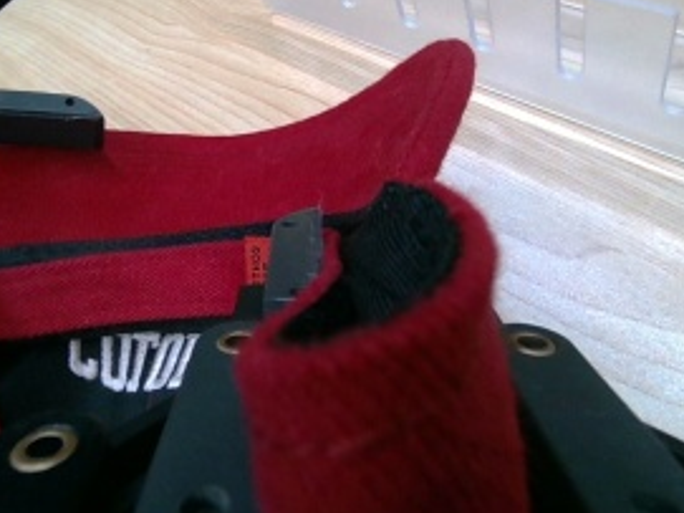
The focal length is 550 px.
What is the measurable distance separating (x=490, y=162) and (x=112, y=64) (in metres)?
0.26

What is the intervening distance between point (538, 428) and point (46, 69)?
16.06 inches

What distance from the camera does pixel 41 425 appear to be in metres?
0.06

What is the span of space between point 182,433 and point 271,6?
311mm

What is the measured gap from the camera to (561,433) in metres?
0.06

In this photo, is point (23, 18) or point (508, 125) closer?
point (508, 125)

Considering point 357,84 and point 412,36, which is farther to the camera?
point 357,84

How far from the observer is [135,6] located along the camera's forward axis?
373 millimetres

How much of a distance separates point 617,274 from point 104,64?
1.066 ft

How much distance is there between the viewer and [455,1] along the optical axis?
223mm

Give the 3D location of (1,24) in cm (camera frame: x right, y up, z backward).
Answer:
(-27.1, 18.5, -41.2)

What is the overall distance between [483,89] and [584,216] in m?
0.08

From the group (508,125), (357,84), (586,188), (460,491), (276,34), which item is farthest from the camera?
(276,34)

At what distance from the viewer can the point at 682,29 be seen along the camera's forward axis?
173mm

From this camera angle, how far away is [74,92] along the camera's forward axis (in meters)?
0.35

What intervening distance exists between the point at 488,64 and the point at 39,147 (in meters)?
0.18

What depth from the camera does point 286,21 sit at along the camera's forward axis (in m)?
0.32

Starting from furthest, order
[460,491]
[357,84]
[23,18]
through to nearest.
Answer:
[23,18], [357,84], [460,491]

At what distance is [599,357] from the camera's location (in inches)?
7.69

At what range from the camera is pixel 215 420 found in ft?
0.21

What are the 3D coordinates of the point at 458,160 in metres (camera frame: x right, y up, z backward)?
(0.051, 0.043, -0.246)

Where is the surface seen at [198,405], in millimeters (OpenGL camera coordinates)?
(-18, -18, -66)
